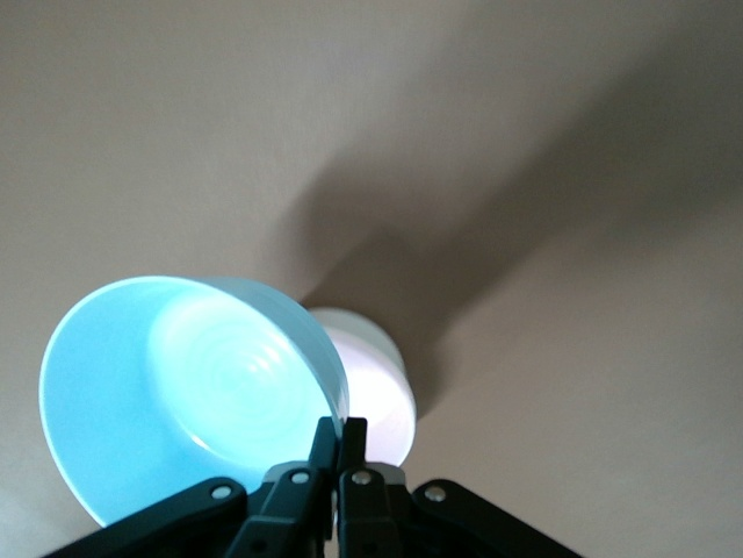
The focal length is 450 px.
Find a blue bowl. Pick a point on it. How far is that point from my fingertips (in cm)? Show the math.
Where the fingertips would meet: at (344, 444), depth ≈ 16.4 cm
Blue bowl: at (179, 383), depth ≈ 19.7 cm
Forward = object depth - fingertip depth = 19.7 - 16.4 = 3.3 cm
Right of the fingertips ≈ -7.5 cm
Down from the fingertips ≈ -1.5 cm
Straight-line distance = sqrt(forward^2 + right^2 + down^2) = sqrt(3.3^2 + (-7.5)^2 + (-1.5)^2) = 8.3 cm
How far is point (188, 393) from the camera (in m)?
0.199
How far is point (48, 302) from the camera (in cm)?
32.4
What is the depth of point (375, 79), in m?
0.237
